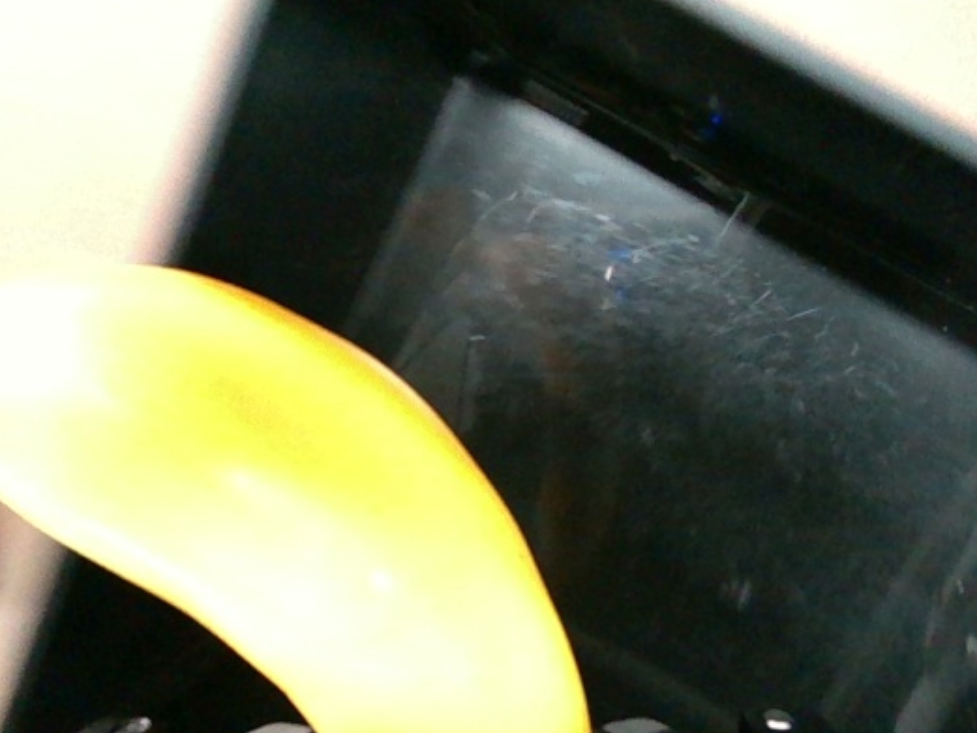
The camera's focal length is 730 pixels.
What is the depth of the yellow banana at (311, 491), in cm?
9.5
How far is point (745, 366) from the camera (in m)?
0.213
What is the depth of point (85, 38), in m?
0.220
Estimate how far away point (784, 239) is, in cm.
20.2
